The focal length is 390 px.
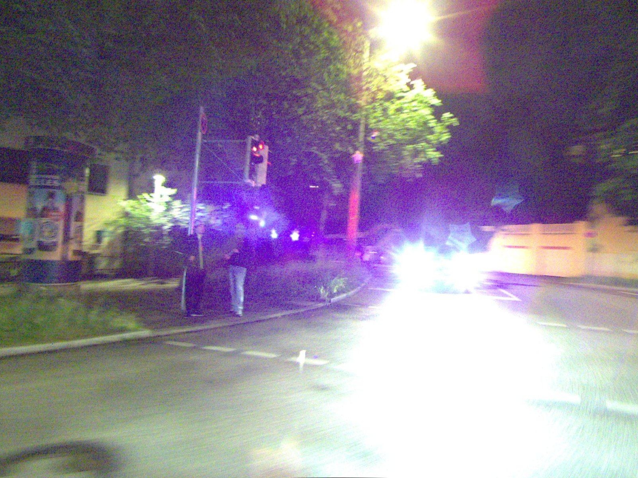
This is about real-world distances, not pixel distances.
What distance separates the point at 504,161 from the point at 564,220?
6431 mm

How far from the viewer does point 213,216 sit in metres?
18.1

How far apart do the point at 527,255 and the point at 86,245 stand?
92.2 feet

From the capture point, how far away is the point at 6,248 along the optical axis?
1561 cm

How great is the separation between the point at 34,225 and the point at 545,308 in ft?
43.6

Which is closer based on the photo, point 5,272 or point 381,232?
point 5,272

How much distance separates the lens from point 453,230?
35.0 metres

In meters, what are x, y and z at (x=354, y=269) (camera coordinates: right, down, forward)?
(1.37, 1.10, 14.86)

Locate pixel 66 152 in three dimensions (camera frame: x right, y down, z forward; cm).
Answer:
(-694, -229, 1128)

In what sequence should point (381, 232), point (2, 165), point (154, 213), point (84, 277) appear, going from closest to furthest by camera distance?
point (84, 277), point (154, 213), point (2, 165), point (381, 232)

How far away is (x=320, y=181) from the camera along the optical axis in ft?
58.2

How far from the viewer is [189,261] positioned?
767cm

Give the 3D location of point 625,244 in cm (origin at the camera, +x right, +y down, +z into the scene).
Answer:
(2050, 34, 2513)

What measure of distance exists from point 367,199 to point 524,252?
73.6 feet

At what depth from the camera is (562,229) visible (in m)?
27.1

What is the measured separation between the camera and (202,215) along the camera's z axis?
55.6 feet

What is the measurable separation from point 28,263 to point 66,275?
2.93 ft

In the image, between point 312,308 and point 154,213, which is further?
point 154,213

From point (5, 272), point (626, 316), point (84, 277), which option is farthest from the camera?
point (84, 277)

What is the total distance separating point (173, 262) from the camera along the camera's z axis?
60.2ft

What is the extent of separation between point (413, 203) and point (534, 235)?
11.9 meters

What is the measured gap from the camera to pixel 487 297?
418 inches

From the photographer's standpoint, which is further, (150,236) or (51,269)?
(150,236)
